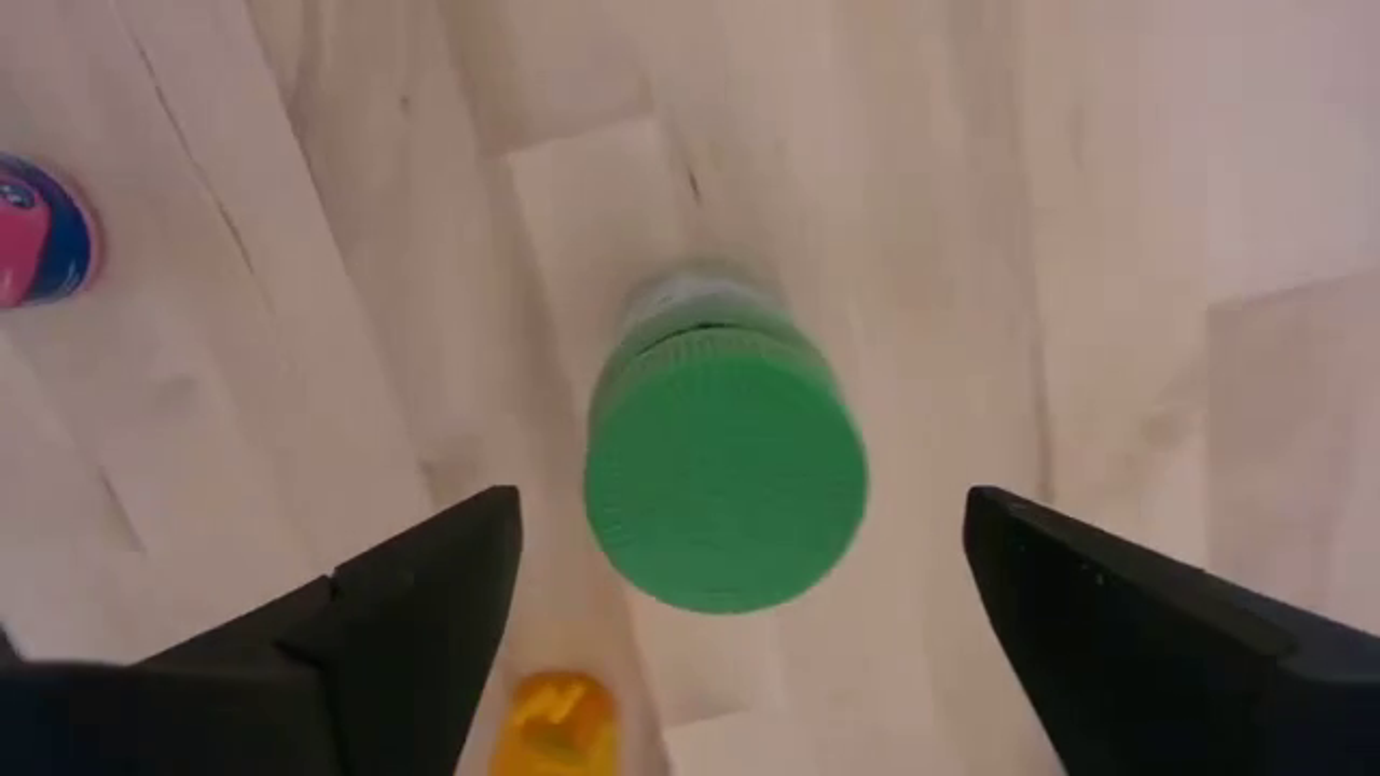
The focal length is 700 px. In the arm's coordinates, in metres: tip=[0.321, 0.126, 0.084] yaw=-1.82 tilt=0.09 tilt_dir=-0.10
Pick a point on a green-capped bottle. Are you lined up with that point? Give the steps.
Green-capped bottle: at (727, 462)
Where the gripper would land: (753, 513)
Offset right in the picture: about -0.004 m
Offset up in the picture: about 0.010 m
Picture right, in the arm's axes = (cos(yaw), sin(yaw)) = (cos(-1.82), sin(-1.82)) = (-0.247, -0.969)
Picture up, in the arm's axes = (-sin(yaw), cos(yaw)) = (0.969, -0.247)
Move = offset right * picture right + offset up * picture up = -0.004 * (-0.247, -0.969) + 0.010 * (0.969, -0.247) = (0.011, 0.001) m
Goal = tip + move = (0.321, 0.126) + (0.011, 0.001) = (0.332, 0.127) m
Length of the move = sqrt(0.011^2 + 0.001^2) = 0.011 m
Lined up (within 0.02 m)? 0.011 < 0.02, so yes
